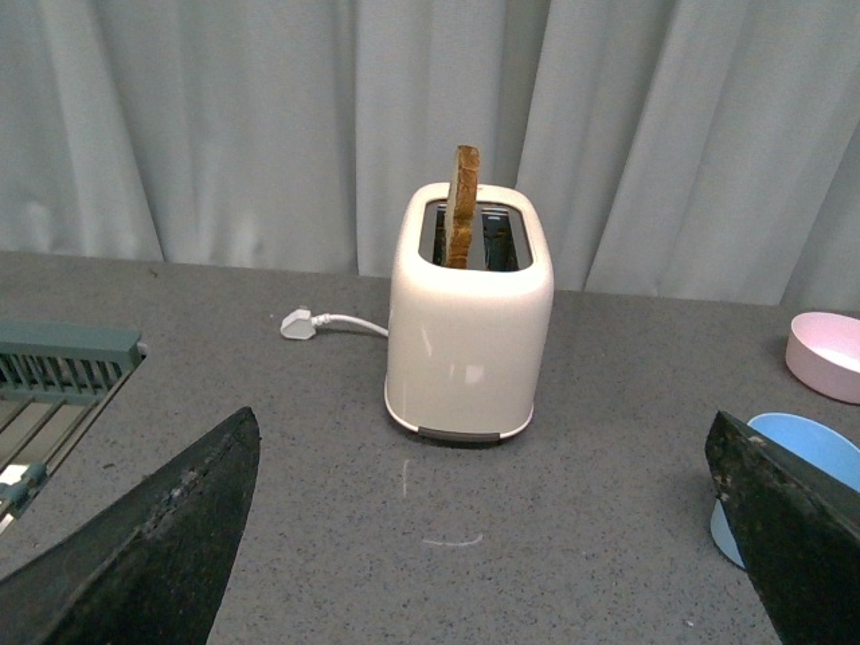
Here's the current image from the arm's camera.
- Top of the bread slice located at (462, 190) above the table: 24 centimetres
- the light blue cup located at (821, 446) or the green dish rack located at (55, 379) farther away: The green dish rack
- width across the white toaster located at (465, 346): 13 centimetres
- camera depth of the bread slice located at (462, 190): 39 centimetres
